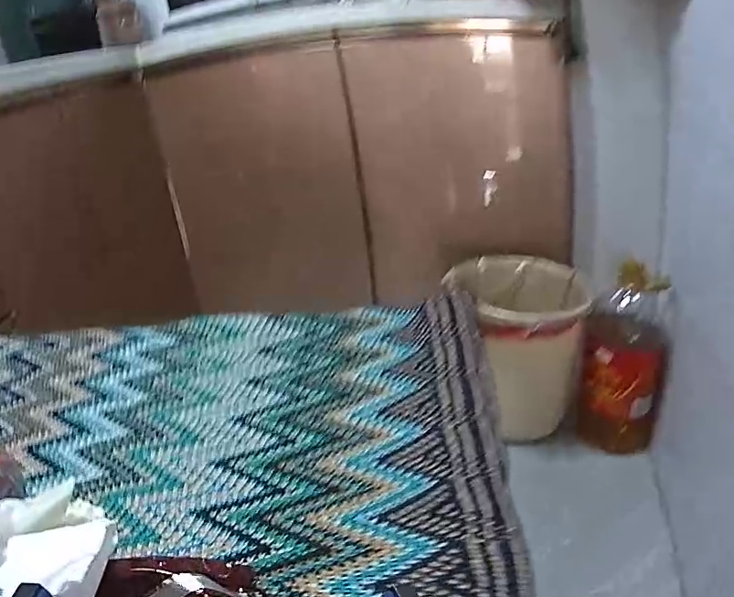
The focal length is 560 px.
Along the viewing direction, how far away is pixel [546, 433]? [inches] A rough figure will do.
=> Depth: 41 inches.
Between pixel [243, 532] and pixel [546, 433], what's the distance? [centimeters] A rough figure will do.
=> It's about 88 centimeters.
